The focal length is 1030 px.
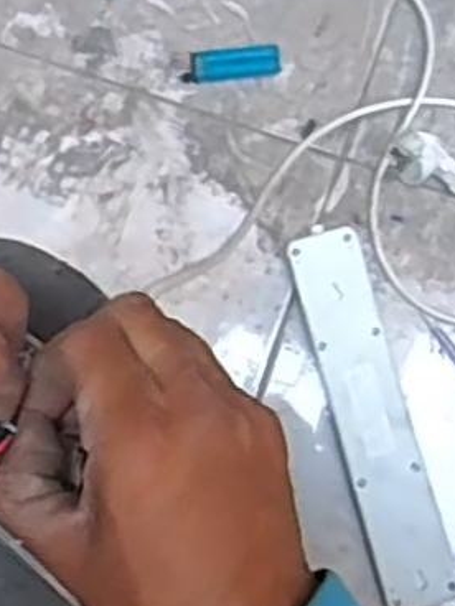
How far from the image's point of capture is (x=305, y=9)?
2.585 ft

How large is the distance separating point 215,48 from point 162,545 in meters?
0.545

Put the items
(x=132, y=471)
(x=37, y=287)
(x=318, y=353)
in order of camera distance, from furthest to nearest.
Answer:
(x=318, y=353), (x=37, y=287), (x=132, y=471)

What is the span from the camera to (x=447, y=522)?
744 millimetres

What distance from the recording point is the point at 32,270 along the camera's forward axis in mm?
420

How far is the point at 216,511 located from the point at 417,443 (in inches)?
17.23

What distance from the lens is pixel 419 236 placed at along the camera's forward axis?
76.0cm

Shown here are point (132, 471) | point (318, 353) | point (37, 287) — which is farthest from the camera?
point (318, 353)

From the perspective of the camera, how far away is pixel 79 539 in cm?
32.2

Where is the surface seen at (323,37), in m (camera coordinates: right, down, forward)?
(0.075, -0.207, 0.784)

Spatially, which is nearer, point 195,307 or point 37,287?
point 37,287

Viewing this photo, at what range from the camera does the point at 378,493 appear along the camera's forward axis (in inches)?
28.33

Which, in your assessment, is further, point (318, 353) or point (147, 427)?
point (318, 353)

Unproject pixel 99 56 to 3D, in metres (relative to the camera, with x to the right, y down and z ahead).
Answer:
(-0.100, -0.192, 0.795)

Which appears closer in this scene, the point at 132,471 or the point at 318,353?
the point at 132,471

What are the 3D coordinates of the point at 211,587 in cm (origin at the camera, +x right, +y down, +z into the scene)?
(-0.4, 8.4, 31.6)

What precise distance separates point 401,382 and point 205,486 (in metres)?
0.454

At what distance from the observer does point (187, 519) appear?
0.313 meters

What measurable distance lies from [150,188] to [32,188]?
9.0cm

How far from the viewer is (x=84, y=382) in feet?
1.054

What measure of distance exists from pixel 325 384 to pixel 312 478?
6.7cm

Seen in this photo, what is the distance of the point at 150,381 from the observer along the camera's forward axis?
1.067 ft
